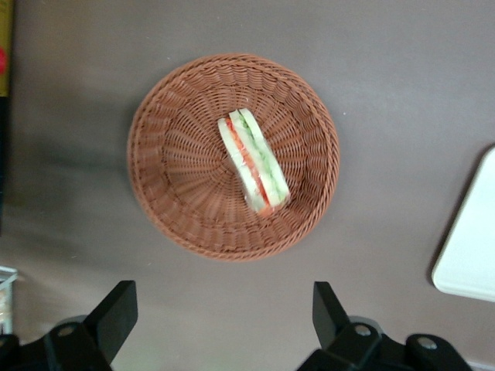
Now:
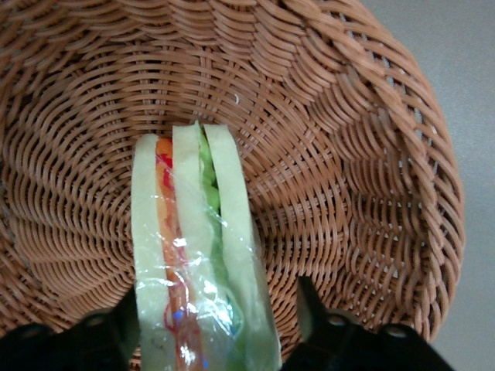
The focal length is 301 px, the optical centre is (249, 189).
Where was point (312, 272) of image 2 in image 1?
[295, 161]
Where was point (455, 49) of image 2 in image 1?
[320, 61]
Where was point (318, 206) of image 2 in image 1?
[287, 132]
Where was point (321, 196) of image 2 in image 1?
[287, 127]
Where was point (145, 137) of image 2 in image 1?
[219, 120]
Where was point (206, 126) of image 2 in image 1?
[239, 110]
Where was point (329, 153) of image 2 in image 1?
[285, 110]
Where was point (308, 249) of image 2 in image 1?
[289, 150]
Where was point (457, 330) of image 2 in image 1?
[372, 178]
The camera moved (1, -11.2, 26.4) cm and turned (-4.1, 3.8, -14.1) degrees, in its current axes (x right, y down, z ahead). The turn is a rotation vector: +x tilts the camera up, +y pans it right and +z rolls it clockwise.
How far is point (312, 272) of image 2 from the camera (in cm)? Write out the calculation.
Match in image 1: (295, 161)
Lens distortion: small
Without the rotation = (295, 161) rotated by (4.1, -3.8, 14.1) degrees = (283, 149)
Parallax in y = 149 - 272 = -123 px
Pixels from centre = 149 - 189 = -40 px
Depth = (focal length * move down - pixels from centre * move ahead) / parallax = (301 * (-11.2) - (-40) * 26.4) / (-123) = (-3371.2 - (-1056)) / (-123) = -2315.2 / (-123) = 18.8 cm
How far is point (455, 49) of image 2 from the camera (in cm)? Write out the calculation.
Match in image 1: (320, 61)
Lens distortion: small
Without the rotation = (320, 61) rotated by (4.1, -3.8, 14.1) degrees = (333, 57)
Parallax in x = 333 - 455 = -122 px
Pixels from centre = 333 - 249 = 84 px
Depth = (focal length * move right - pixels from centre * move ahead) / parallax = (301 * 1 - 84 * 26.4) / (-122) = (301 - 2217.6) / (-122) = -1916.6 / (-122) = 15.7 cm
